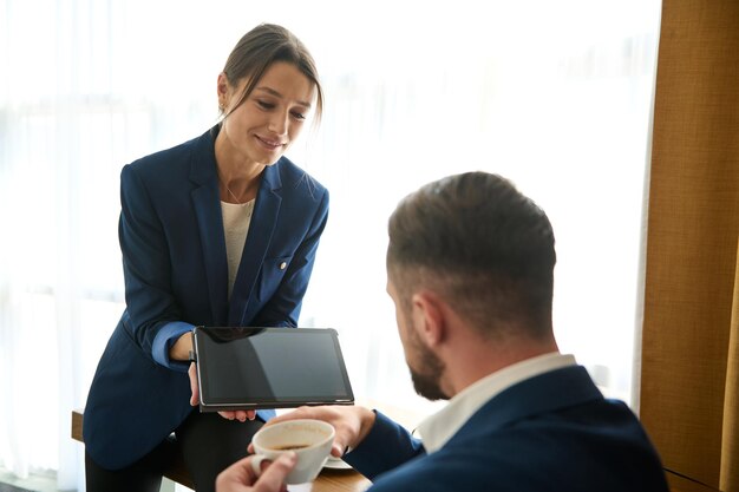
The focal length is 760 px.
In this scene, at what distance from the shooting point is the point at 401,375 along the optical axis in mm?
2316

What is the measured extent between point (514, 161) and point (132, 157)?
5.10 feet

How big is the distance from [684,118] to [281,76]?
0.88 metres

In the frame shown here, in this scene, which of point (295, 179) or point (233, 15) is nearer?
point (295, 179)

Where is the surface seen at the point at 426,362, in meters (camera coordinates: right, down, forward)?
(0.08, 0.15, 0.99)

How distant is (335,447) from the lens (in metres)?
1.15

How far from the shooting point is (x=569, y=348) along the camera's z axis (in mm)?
1996

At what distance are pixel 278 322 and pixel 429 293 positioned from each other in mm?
899

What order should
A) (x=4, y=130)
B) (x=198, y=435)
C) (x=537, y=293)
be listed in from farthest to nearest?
(x=4, y=130) > (x=198, y=435) > (x=537, y=293)

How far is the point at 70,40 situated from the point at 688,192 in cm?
240

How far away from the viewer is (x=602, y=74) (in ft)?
6.25

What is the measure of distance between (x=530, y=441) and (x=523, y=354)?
147 millimetres

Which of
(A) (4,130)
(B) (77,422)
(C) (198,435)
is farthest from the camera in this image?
(A) (4,130)

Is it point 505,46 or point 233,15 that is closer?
point 505,46

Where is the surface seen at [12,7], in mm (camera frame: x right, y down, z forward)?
(-1460, -975, 3092)

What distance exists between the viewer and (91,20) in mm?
2914

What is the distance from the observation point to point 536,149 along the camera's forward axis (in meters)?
1.99

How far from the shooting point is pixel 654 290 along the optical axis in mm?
1705

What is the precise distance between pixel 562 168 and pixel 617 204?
169 millimetres

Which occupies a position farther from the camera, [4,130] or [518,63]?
[4,130]

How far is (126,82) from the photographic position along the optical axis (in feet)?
9.42

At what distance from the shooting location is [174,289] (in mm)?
1726

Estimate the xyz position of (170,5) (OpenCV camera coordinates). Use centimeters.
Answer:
(-72, -87, 273)
